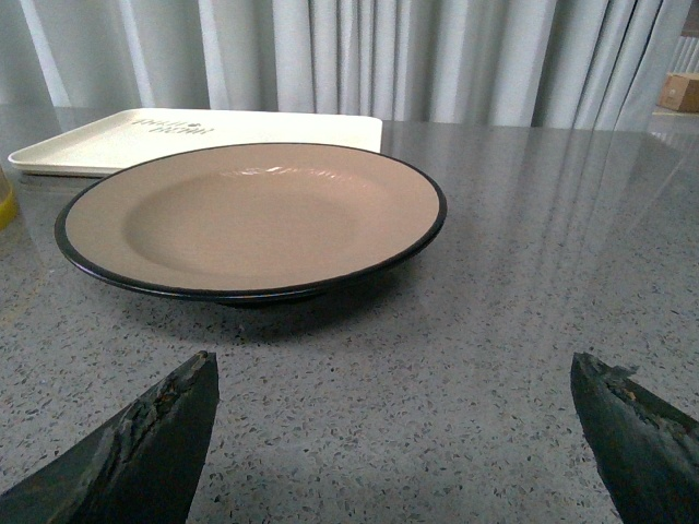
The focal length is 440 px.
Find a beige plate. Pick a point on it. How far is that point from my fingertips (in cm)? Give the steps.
Where the fingertips would meet: pixel (384, 365), depth ≈ 10.0 cm
Beige plate: pixel (253, 223), depth ≈ 30.0 cm
Forward = object depth - fingertip depth = 30.0 - 10.0 = 20.0 cm
Right of the fingertips ≈ -7.4 cm
Down from the fingertips ≈ -5.3 cm
Straight-line distance = sqrt(forward^2 + right^2 + down^2) = sqrt(20.0^2 + (-7.4)^2 + (-5.3)^2) = 22.0 cm
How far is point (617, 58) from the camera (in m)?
0.611
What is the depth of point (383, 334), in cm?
22.9
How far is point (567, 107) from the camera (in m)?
0.661
